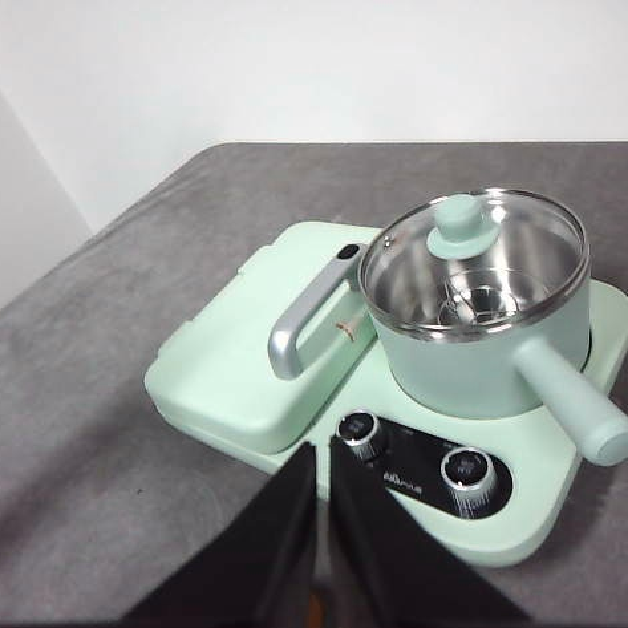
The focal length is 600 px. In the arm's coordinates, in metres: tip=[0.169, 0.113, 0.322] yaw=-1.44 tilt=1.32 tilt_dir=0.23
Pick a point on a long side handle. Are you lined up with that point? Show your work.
Long side handle: at (284, 359)
Spot straight below the gripper: below the image
Gap right in the image ≈ -0.092 m
Gap up in the image ≈ 0.267 m
Image right, in the arm's axes = (cos(yaw), sin(yaw)) = (cos(-1.44), sin(-1.44)) = (0.130, -0.991)
Image up, in the arm's axes = (-sin(yaw), cos(yaw)) = (0.991, 0.130)
Move = gap right * image right + gap up * image up = -0.092 * (0.130, -0.991) + 0.267 * (0.991, 0.130) = (0.253, 0.126) m
Goal = tip + move = (0.169, 0.113) + (0.253, 0.126) = (0.422, 0.239) m
Distance to move = sqrt(0.253^2 + 0.126^2) = 0.283 m
Lined up (within 0.02 m)? 0.283 >= 0.02, so no
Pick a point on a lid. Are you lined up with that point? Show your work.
Lid: at (475, 264)
Spot straight below the gripper: below the image
Gap right in the image ≈ 0.063 m
Gap up in the image ≈ 0.285 m
Image right, in the arm's axes = (cos(yaw), sin(yaw)) = (cos(-1.44), sin(-1.44)) = (0.130, -0.991)
Image up, in the arm's axes = (-sin(yaw), cos(yaw)) = (0.991, 0.130)
Move = gap right * image right + gap up * image up = 0.063 * (0.130, -0.991) + 0.285 * (0.991, 0.130) = (0.291, -0.025) m
Goal = tip + move = (0.169, 0.113) + (0.291, -0.025) = (0.460, 0.088) m
Distance to move = sqrt(0.291^2 + (-0.025)^2) = 0.292 m
Lined up (within 0.02 m)? 0.292 >= 0.02, so no
